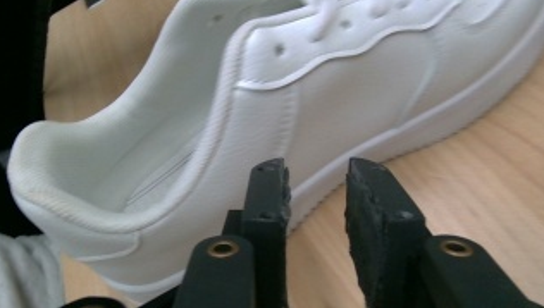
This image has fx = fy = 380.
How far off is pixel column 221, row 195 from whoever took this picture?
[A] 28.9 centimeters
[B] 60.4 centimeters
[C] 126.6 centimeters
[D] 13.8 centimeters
D

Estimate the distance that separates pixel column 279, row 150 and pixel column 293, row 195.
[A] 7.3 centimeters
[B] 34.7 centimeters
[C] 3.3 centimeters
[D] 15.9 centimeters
C

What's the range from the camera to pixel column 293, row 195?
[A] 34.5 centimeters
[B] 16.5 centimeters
B

